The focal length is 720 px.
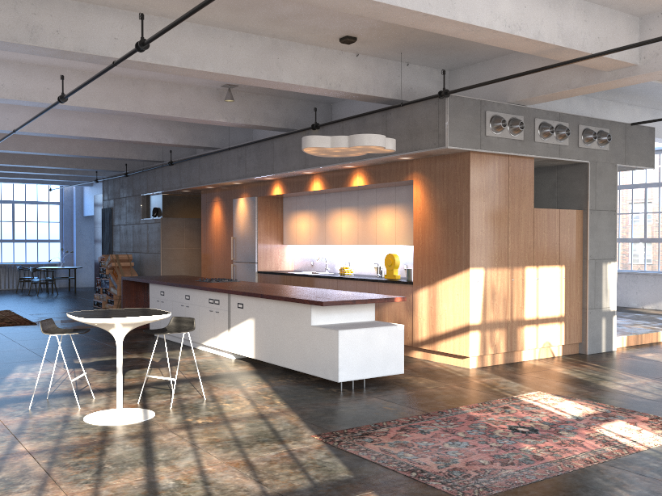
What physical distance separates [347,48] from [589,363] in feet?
16.7

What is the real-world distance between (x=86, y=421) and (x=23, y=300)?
14809 mm

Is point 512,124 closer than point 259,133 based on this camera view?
Yes

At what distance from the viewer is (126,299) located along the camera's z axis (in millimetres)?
13060

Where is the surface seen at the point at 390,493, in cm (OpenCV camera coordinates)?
(38, 155, 449)

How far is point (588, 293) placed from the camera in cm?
1002

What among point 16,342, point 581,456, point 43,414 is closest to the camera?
point 581,456

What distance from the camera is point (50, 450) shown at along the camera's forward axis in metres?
5.48

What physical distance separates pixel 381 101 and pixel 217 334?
3.91 m

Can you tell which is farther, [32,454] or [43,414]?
[43,414]

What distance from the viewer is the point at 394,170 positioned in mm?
10090

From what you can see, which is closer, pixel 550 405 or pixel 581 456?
pixel 581 456

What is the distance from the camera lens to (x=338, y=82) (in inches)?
350

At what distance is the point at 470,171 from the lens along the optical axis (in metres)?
8.83

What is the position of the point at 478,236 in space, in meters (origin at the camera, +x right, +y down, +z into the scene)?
(1.85, -0.15, 8.93)

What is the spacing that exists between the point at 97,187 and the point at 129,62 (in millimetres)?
17198

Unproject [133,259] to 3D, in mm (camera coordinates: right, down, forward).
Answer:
(-4858, 291, 17736)

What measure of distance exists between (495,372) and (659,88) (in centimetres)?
557

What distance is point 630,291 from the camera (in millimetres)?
17265

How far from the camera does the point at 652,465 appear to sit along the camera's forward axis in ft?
16.5

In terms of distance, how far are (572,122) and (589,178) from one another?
2.76 ft

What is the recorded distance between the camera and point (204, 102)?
1105cm

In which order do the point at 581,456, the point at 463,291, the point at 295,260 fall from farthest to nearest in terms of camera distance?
the point at 295,260, the point at 463,291, the point at 581,456
